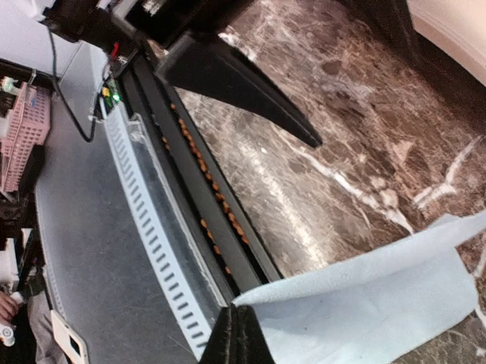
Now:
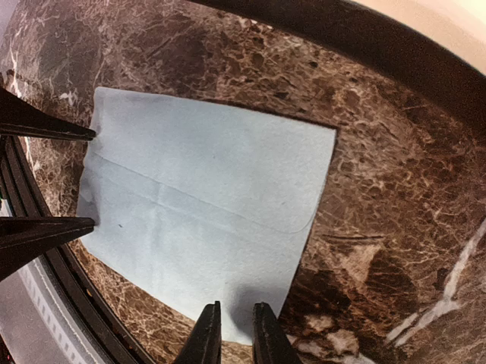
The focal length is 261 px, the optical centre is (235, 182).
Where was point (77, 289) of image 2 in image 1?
[192, 164]
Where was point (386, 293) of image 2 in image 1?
[414, 170]
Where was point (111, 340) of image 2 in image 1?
[209, 205]
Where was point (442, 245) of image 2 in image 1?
[445, 150]
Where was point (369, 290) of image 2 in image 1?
[406, 166]
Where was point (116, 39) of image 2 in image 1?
[276, 12]
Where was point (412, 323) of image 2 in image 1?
[428, 193]
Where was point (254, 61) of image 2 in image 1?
[364, 47]
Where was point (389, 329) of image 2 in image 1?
[415, 194]
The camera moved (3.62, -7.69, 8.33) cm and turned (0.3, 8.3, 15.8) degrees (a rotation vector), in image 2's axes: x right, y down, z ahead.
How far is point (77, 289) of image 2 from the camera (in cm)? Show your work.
In image 1: (192, 164)
Lens distortion: too large to triangulate
Depth ≈ 15.5 cm
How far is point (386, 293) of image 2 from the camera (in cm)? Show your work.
In image 1: (414, 170)
Lens distortion: too large to triangulate
Depth ≈ 7.8 cm
